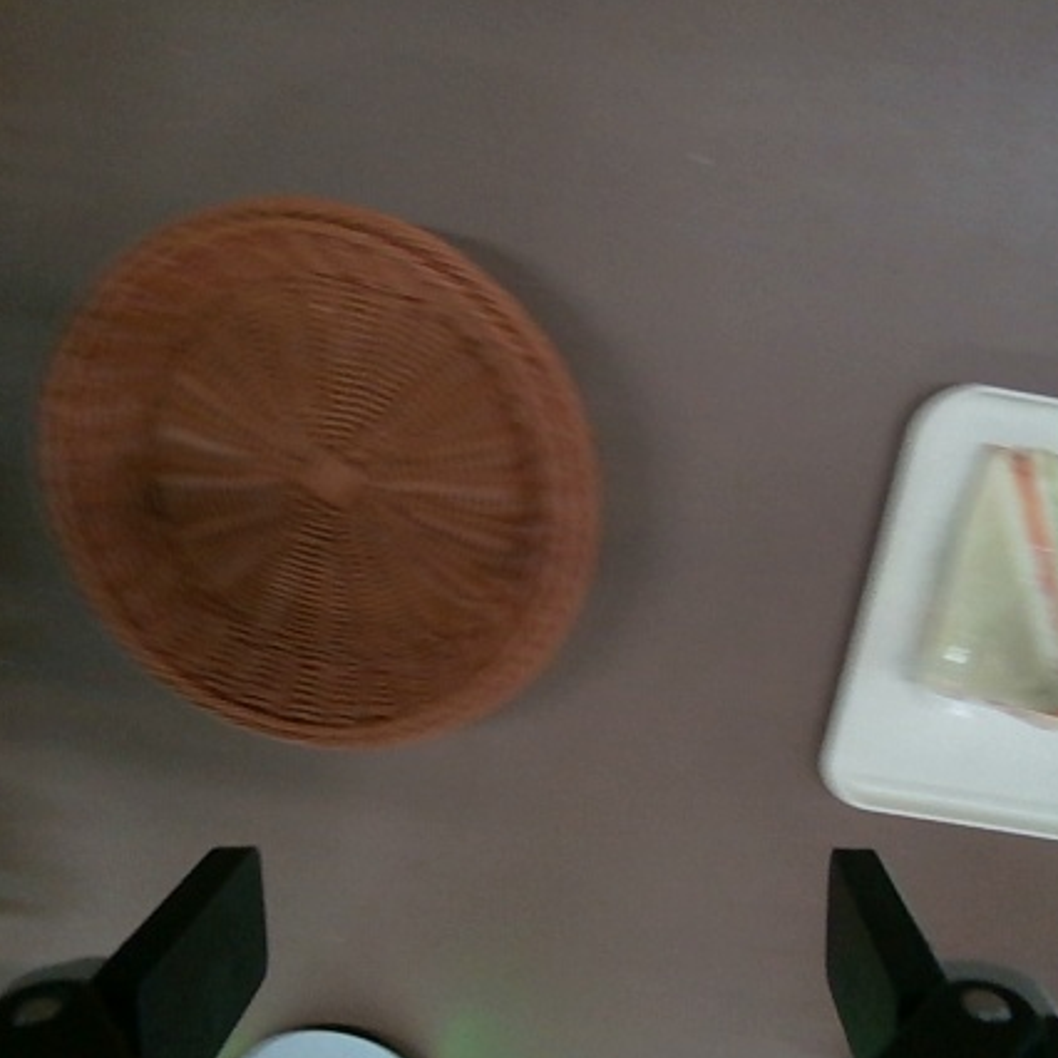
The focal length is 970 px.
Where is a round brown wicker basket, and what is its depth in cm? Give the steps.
Location: (316, 460)
Edges: (231, 207), (407, 737)
Size in pixels = √((407 - 231)² + (737 - 207)²) = 558 px
True size ≈ 28.4 cm
Depth = focal length × true size / size in pixels = 970 × 28.4 / 558 = 49.4 cm
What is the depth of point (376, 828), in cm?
62.6
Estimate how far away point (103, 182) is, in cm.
50.1
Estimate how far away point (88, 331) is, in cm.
48.5
